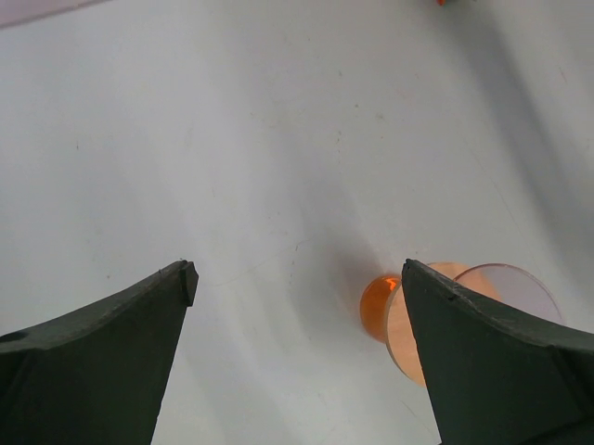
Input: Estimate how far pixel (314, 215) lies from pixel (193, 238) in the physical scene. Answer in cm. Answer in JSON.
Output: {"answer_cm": 15.6}
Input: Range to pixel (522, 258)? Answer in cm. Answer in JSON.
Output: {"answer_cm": 51.1}
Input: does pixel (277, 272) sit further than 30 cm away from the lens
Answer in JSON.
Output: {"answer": true}
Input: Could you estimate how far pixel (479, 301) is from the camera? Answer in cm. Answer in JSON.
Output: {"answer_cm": 9.9}
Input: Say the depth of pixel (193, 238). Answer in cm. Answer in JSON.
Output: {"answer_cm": 45.2}
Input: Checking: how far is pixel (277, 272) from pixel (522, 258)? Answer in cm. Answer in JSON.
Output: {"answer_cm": 35.0}
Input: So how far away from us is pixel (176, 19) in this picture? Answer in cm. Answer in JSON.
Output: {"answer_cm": 47.9}
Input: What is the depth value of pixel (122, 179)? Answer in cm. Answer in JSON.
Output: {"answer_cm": 44.8}
